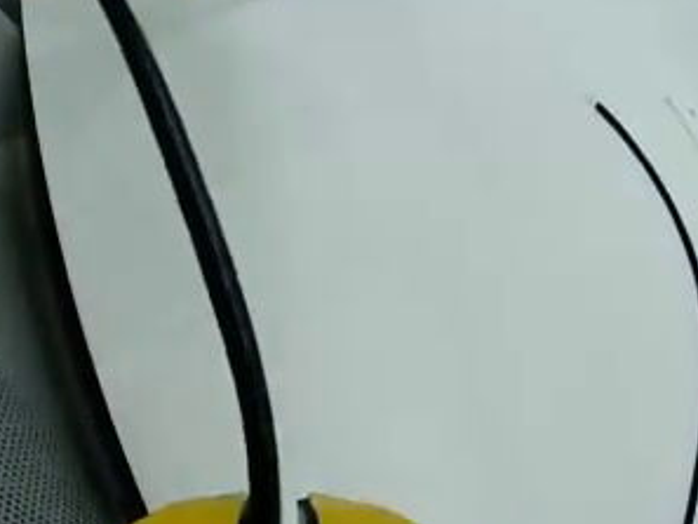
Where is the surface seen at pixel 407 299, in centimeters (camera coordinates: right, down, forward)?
(3.1, 2.0, 26.1)

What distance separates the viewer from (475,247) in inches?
11.22

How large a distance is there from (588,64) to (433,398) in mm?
360

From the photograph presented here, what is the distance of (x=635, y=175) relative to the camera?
35.8 cm

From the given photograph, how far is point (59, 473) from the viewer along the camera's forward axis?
0.174 meters

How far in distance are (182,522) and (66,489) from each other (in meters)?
0.132

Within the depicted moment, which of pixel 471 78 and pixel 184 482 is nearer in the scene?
pixel 184 482

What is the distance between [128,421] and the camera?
0.660 ft

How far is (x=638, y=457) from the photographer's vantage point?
0.844 feet

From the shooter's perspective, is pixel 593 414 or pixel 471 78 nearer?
pixel 593 414

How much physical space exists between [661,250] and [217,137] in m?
0.330

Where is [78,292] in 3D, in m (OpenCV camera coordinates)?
(-0.132, 0.014, 0.219)

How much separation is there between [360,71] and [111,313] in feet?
0.736

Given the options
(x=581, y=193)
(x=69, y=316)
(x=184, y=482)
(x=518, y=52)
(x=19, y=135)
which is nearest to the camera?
(x=184, y=482)

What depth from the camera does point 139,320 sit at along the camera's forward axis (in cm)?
22.2

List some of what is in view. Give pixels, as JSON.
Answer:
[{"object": "cable", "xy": [203, 215]}]

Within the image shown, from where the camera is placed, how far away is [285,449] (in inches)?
8.43

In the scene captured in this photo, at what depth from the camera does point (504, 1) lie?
41.7 centimetres
